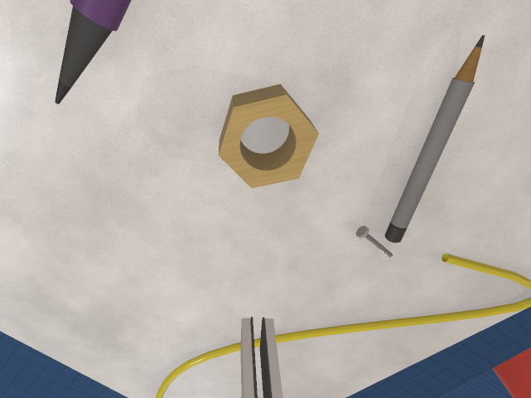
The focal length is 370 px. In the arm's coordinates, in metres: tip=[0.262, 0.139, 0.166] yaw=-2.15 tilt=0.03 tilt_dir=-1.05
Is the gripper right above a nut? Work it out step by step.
Nut: at (277, 160)
Going straight down, the gripper lands at: (246, 220)
Error right in the image ≈ 0.013 m
Error up in the image ≈ 0.041 m
Image right, in the arm's axes = (cos(yaw), sin(yaw)) = (cos(-2.15), sin(-2.15)) = (-0.547, -0.837)
Image up, in the arm's axes = (-sin(yaw), cos(yaw)) = (0.837, -0.547)
Move = error right × image right + error up × image up = 0.013 × (-0.547, -0.837) + 0.041 × (0.837, -0.547) = (0.027, -0.033) m
New position = tip + move = (0.262, 0.139) + (0.027, -0.033) = (0.289, 0.106) m
Distance to move = √(0.027² + (-0.033)²) = 0.043 m
Lined up (within 0.02 m)? 0.043 ≥ 0.02, so no
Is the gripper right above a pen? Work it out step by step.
Pen: at (434, 144)
Going straight down, the gripper lands at: (246, 220)
Error right in the image ≈ 0.088 m
Error up in the image ≈ 0.049 m
Image right, in the arm's axes = (cos(yaw), sin(yaw)) = (cos(-2.15), sin(-2.15)) = (-0.547, -0.837)
Image up, in the arm's axes = (-sin(yaw), cos(yaw)) = (0.837, -0.547)
Move = error right × image right + error up × image up = 0.088 × (-0.547, -0.837) + 0.049 × (0.837, -0.547) = (-0.007, -0.100) m
New position = tip + move = (0.262, 0.139) + (-0.007, -0.100) = (0.255, 0.039) m
Distance to move = √((-0.007)² + (-0.100)²) = 0.100 m
Lined up (within 0.02 m)? 0.100 ≥ 0.02, so no
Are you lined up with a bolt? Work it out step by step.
Bolt: at (365, 234)
Going straight down, the gripper lands at: (246, 220)
Error right in the image ≈ 0.066 m
Error up in the image ≈ -0.004 m
Image right, in the arm's axes = (cos(yaw), sin(yaw)) = (cos(-2.15), sin(-2.15)) = (-0.547, -0.837)
Image up, in the arm's axes = (-sin(yaw), cos(yaw)) = (0.837, -0.547)
Move = error right × image right + error up × image up = 0.066 × (-0.547, -0.837) + (-0.004) × (0.837, -0.547) = (-0.039, -0.053) m
New position = tip + move = (0.262, 0.139) + (-0.039, -0.053) = (0.223, 0.086) m
Distance to move = √((-0.039)² + (-0.053)²) = 0.066 m
Lined up (within 0.02 m)? 0.066 ≥ 0.02, so no
